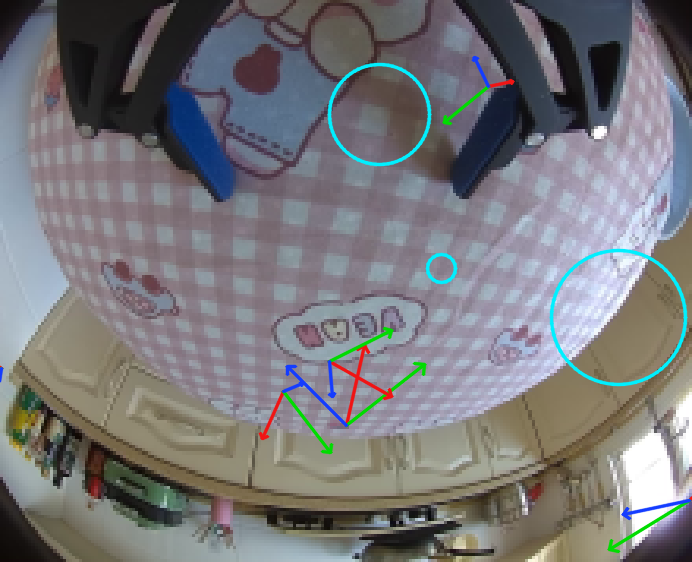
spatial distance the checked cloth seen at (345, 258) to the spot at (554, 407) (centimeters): 131.3
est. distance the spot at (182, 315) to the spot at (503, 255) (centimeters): 20.5
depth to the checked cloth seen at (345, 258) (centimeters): 13.4
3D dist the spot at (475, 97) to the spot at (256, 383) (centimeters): 24.1
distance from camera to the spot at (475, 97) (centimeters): 8.6
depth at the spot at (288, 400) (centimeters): 21.8
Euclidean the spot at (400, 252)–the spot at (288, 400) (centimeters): 17.2
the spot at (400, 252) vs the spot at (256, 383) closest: spot at (400, 252)
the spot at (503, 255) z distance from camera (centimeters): 13.3
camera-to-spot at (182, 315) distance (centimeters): 15.6
